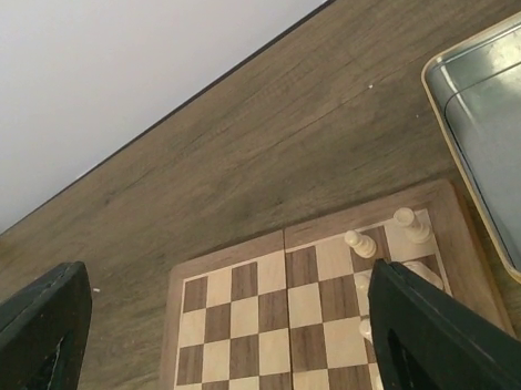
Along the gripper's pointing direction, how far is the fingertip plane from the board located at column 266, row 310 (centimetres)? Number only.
18.8
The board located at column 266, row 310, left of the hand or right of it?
right
